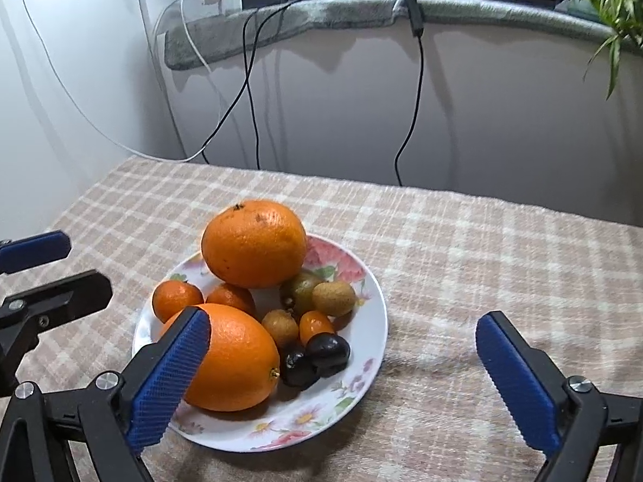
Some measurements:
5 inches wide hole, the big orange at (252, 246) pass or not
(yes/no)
Yes
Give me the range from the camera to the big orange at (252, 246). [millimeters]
200
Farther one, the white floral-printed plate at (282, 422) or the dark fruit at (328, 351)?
dark fruit
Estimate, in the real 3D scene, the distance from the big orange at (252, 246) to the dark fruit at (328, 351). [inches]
3.1
